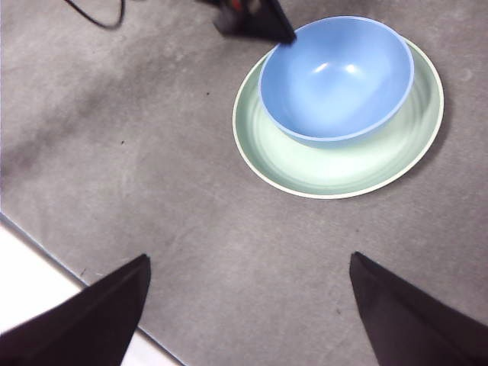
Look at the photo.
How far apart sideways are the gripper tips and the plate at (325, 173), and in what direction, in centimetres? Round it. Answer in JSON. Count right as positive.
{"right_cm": 7}

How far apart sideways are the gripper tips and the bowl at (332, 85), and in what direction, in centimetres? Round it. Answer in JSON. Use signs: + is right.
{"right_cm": 9}

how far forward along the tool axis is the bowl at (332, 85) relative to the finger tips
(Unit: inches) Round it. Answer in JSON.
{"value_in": 11}

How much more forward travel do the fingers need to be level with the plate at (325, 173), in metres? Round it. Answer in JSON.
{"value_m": 0.21}

